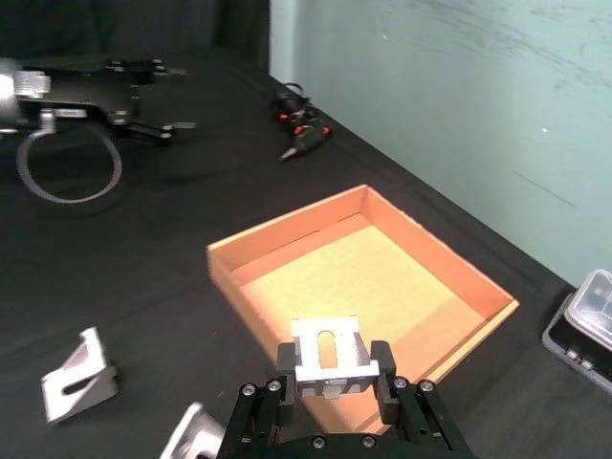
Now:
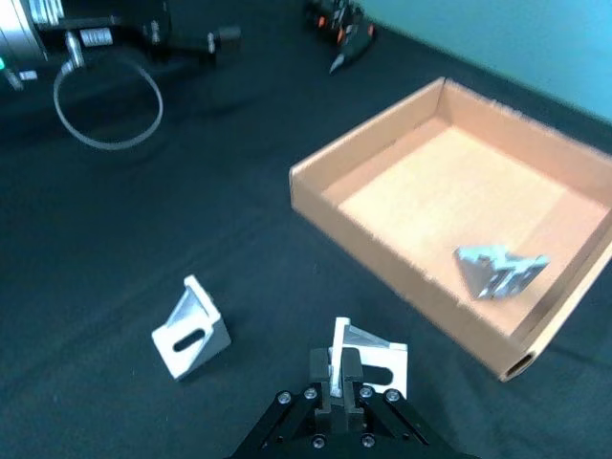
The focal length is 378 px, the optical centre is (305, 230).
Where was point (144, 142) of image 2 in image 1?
[99, 198]
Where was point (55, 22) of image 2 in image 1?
[38, 96]
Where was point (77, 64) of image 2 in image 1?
[49, 131]
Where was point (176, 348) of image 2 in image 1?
[65, 391]
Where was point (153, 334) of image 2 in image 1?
[45, 376]
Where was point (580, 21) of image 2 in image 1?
[510, 148]
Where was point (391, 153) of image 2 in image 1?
[312, 241]
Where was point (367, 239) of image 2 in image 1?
[257, 316]
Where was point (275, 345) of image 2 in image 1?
[156, 401]
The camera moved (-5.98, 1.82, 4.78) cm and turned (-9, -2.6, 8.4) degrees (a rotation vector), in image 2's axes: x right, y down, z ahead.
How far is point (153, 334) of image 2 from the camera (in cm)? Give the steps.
Same point in image 1: (45, 376)
Lens distortion: small
With the camera's turn undone = (45, 376) rotated by (9, 2.6, -8.4) degrees = (100, 340)
Disparity in x = 100 - 153 = -53 px
Pixels from centre = 100 - 305 = -205 px
Depth = (focal length * move right - pixels from centre * move ahead) / disparity = (378 * (-5.98) - (-205) * 4.78) / (-53) = (-2260.44 - (-979.9)) / (-53) = -1280.54 / (-53) = 24.2 cm
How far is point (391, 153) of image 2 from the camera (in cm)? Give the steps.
Same point in image 1: (312, 241)
Lens distortion: small
With the camera's turn undone = (312, 241) rotated by (9, 2.6, -8.4) degrees = (326, 179)
Disparity in x = 326 - 391 = -65 px
Pixels from centre = 326 - 305 = 21 px
Depth = (focal length * move right - pixels from centre * move ahead) / disparity = (378 * (-5.98) - 21 * 4.78) / (-65) = (-2260.44 - 100.38) / (-65) = -2360.82 / (-65) = 36.3 cm
